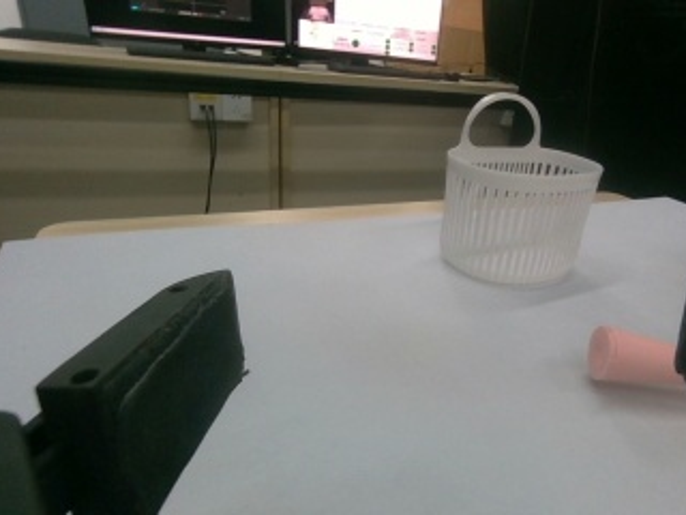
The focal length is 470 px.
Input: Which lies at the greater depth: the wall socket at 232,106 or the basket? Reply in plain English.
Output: Of the wall socket at 232,106 and the basket, the one sitting further away is the wall socket.
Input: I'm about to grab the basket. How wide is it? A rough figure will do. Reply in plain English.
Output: The real-world width of the basket is close to 12 centimeters.
